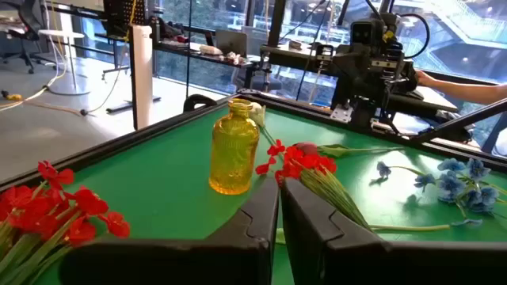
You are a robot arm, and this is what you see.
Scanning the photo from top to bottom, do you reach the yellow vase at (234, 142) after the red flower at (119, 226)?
no

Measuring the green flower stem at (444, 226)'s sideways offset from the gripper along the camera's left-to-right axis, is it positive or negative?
positive

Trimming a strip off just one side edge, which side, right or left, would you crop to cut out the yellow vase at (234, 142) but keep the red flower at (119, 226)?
right

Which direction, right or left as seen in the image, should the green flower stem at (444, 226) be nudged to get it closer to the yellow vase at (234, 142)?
left

